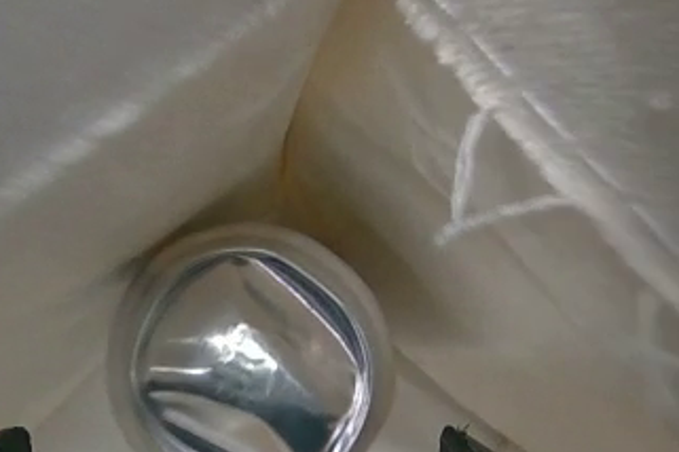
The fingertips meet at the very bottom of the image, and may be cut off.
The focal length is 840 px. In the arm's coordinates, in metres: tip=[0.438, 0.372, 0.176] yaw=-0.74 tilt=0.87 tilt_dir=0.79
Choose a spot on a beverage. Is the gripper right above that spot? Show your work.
Beverage: pixel (244, 366)
Spot straight below the gripper: (229, 443)
Gap right in the picture ≈ 0.002 m
Gap up in the picture ≈ 0.014 m
Picture right, in the arm's axes = (cos(yaw), sin(yaw)) = (cos(-0.74), sin(-0.74)) = (0.738, -0.674)
Picture up, in the arm's axes = (-sin(yaw), cos(yaw)) = (0.674, 0.738)
Move = gap right * picture right + gap up * picture up = 0.002 * (0.738, -0.674) + 0.014 * (0.674, 0.738) = (0.011, 0.009) m
Target = tip + move = (0.438, 0.372) + (0.011, 0.009) = (0.449, 0.381) m
Length of the move = sqrt(0.011^2 + 0.009^2) = 0.014 m
Lined up (within 0.02 m)? 0.014 < 0.02, so yes
